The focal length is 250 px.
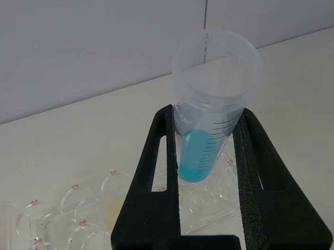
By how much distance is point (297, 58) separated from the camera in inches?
18.54

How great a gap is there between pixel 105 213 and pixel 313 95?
370 millimetres

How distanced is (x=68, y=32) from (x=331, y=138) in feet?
1.298

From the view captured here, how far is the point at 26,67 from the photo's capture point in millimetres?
345

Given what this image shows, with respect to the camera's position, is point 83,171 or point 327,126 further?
point 327,126

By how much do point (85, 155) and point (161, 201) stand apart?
301 millimetres

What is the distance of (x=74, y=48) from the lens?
1.147 ft

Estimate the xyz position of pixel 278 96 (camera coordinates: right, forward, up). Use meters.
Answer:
(0.186, 0.412, 0.048)

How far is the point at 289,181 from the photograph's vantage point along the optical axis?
0.078m

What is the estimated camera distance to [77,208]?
0.307 metres

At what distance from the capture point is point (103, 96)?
424 millimetres

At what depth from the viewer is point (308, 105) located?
39.7 cm

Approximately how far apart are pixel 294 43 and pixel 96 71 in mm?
391

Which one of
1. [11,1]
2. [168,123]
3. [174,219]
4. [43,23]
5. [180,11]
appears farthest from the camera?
[180,11]

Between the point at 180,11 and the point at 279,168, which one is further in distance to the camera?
the point at 180,11

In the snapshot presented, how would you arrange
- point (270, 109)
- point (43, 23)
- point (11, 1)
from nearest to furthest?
point (11, 1)
point (43, 23)
point (270, 109)

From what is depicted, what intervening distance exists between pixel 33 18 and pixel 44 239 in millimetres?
252

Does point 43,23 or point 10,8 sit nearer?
point 10,8

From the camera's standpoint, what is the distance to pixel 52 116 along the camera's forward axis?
1.317ft

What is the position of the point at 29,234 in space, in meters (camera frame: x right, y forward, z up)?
(-0.154, 0.295, -0.123)

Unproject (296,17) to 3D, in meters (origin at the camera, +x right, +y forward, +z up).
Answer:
(0.247, 0.463, 0.205)

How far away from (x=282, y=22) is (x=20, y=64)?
43.6 cm

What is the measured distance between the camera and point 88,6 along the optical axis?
12.41 inches
